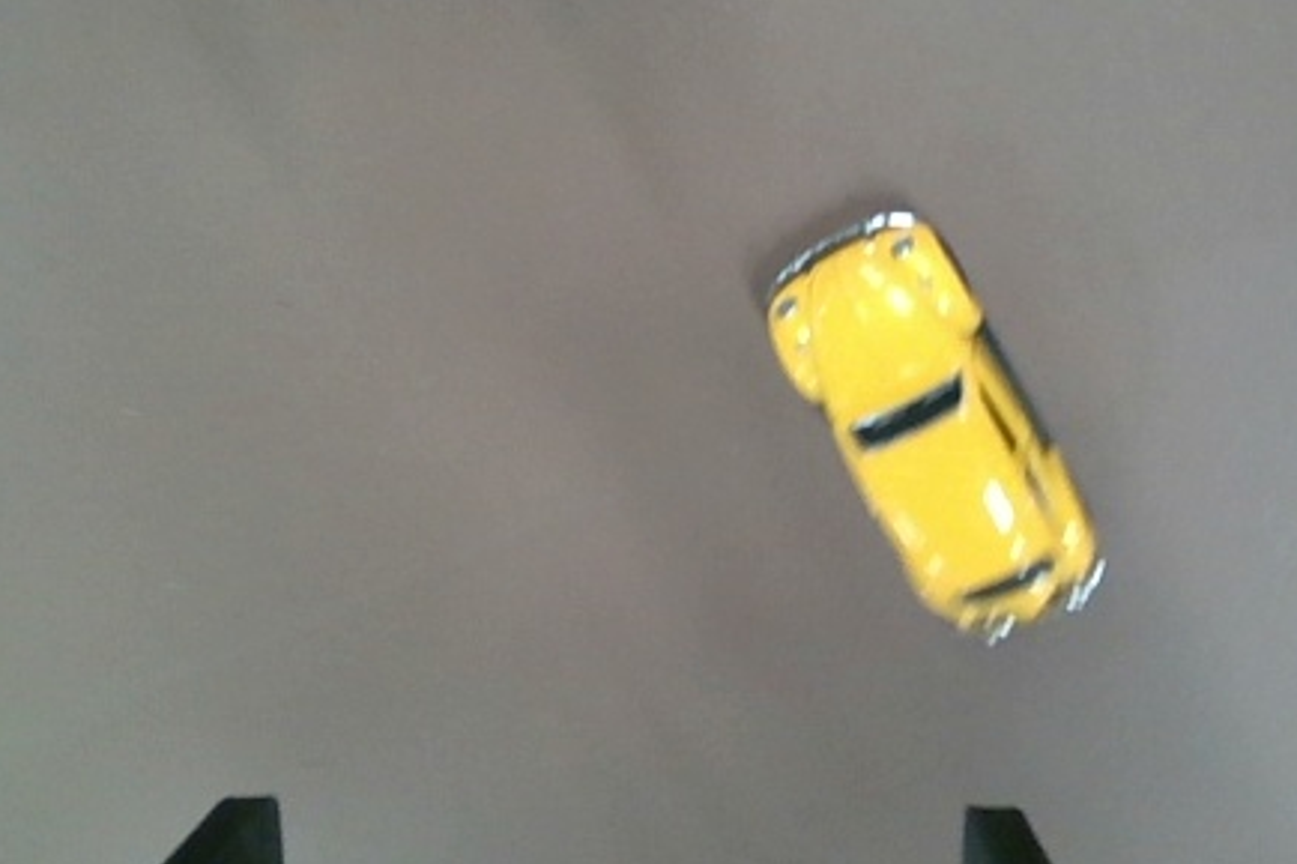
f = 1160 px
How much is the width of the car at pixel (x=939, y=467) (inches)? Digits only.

1.8

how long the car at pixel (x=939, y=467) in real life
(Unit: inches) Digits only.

4.2

